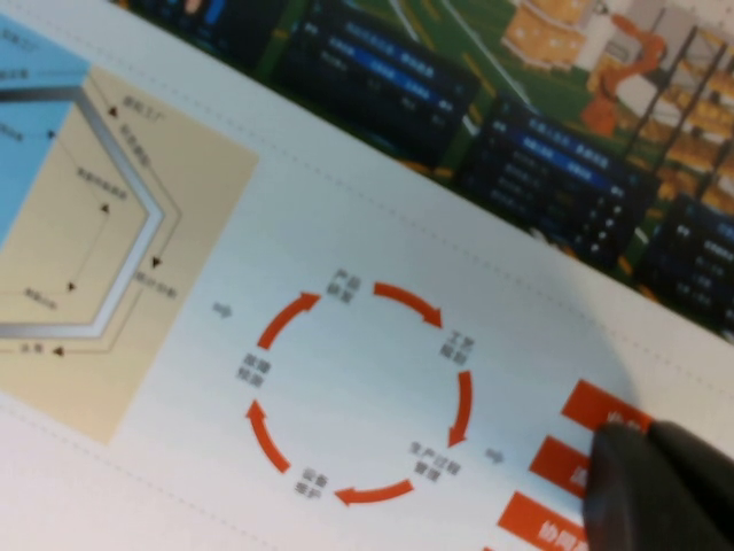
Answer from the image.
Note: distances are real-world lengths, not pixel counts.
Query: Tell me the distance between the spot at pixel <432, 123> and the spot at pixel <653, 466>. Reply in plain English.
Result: Measured in 3D, the distance from the spot at pixel <432, 123> to the spot at pixel <653, 466> is 68 mm.
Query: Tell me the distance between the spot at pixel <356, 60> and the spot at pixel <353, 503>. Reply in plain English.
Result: Measured in 3D, the distance from the spot at pixel <356, 60> to the spot at pixel <353, 503> is 81 mm.
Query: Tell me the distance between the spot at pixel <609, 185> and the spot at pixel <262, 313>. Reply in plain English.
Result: Measured in 3D, the distance from the spot at pixel <609, 185> to the spot at pixel <262, 313> is 67 mm.
